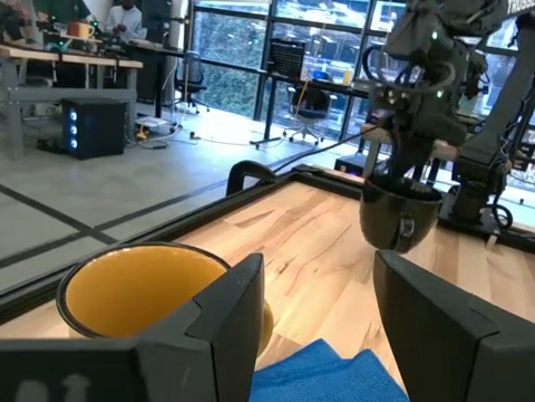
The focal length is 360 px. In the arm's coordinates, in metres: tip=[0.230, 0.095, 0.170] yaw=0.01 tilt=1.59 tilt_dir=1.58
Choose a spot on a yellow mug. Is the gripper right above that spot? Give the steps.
Yellow mug: pixel (142, 293)
Where the gripper would land: below the picture
Offset right in the picture ≈ -0.101 m
Offset up in the picture ≈ 0.147 m
Picture right, in the arm's axes = (cos(yaw), sin(yaw)) = (cos(0.01), sin(0.01)) = (1.000, 0.010)
Picture up, in the arm's axes = (-sin(yaw), cos(yaw)) = (-0.010, 1.000)
Move = offset right × picture right + offset up × picture up = -0.101 × (1.000, 0.010) + 0.147 × (-0.010, 1.000) = (-0.102, 0.146) m
Goal = tip + move = (0.230, 0.095) + (-0.102, 0.146) = (0.128, 0.241) m
Length of the move = √((-0.102)² + 0.146²) = 0.178 m
Lined up (within 0.02 m)? 0.178 ≥ 0.02, so no
